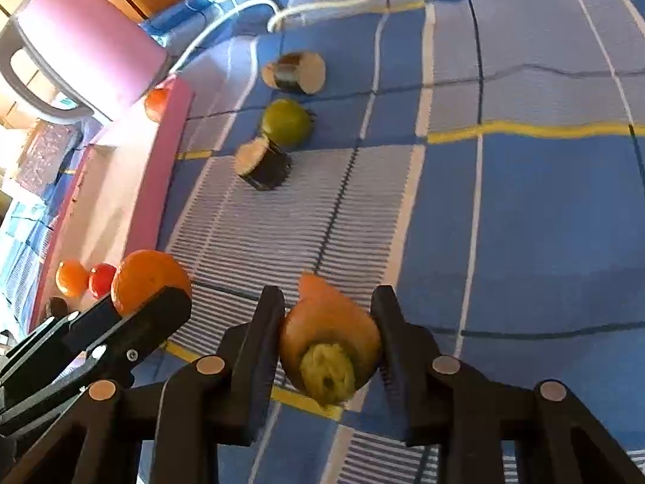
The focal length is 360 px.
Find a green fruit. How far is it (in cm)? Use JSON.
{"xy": [286, 125], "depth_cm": 23.7}
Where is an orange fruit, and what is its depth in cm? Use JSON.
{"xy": [145, 272], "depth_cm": 15.1}
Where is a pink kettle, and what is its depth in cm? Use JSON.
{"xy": [99, 58], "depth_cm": 37.8}
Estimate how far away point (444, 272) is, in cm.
15.8
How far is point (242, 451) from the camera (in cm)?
14.8
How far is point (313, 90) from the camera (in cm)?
27.3
